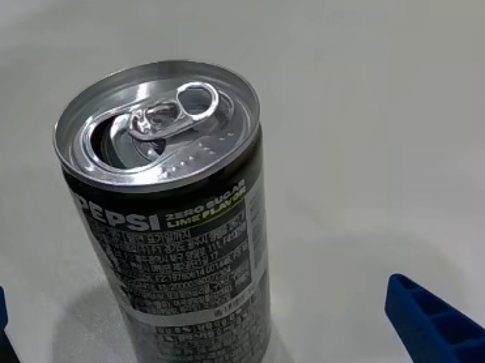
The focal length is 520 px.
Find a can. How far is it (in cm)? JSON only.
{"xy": [169, 186], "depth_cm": 11.1}
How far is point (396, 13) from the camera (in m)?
0.37
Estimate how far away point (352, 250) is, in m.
0.21
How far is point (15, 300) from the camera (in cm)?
21.4
